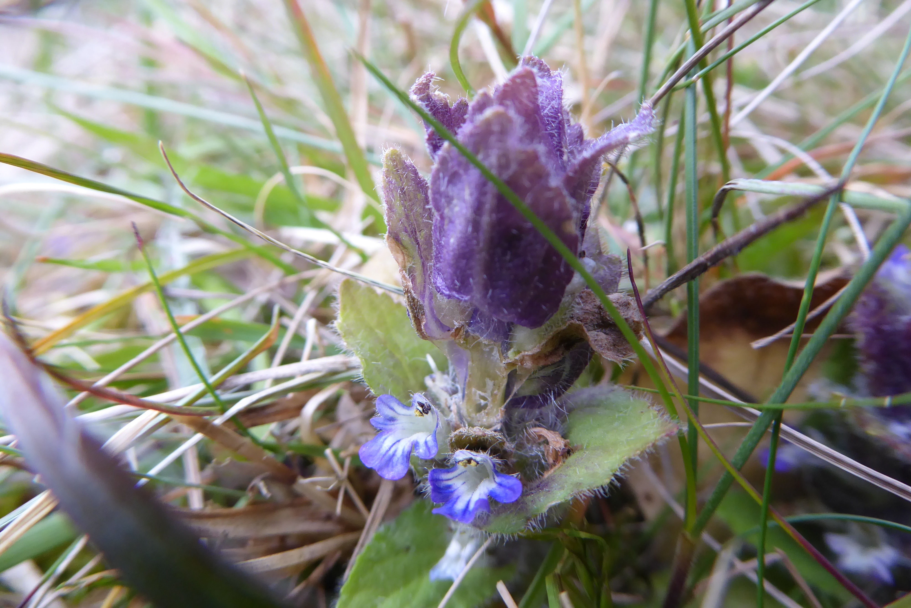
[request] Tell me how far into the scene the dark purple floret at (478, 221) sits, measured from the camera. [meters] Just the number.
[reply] 0.05
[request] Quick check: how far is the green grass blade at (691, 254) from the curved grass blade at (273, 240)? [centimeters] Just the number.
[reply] 5
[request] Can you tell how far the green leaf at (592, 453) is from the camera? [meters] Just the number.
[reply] 0.06
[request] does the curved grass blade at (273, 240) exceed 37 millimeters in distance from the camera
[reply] yes
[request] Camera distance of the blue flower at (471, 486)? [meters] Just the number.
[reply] 0.06
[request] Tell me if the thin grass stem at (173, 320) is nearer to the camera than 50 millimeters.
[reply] no
